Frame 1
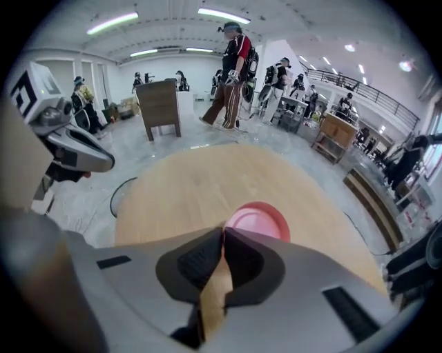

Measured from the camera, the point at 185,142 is 127 centimetres away.
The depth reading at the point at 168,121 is 116 centimetres.
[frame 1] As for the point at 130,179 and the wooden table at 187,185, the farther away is the point at 130,179.
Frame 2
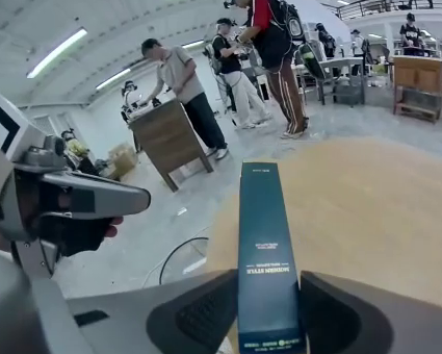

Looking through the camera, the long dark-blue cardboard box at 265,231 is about 11 centimetres away.
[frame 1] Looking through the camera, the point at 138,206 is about 17 centimetres away.
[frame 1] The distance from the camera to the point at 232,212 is 18 centimetres.
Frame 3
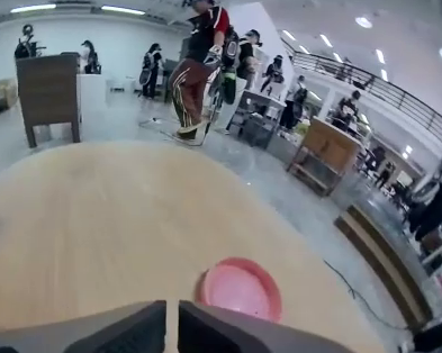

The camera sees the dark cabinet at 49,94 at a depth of 86 centimetres.
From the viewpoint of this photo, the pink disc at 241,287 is 15 centimetres away.
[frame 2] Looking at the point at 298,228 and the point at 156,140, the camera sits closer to the point at 298,228.
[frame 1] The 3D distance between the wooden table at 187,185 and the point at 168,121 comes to 136 centimetres.
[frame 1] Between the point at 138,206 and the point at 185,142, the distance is 126 centimetres.
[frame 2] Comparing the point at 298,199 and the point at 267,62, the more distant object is the point at 267,62.
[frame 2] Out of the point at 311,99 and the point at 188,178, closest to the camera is the point at 188,178.
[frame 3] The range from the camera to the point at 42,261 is 9 centimetres.
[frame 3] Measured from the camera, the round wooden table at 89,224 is 15 centimetres away.
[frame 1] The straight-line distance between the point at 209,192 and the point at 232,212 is 6 centimetres.
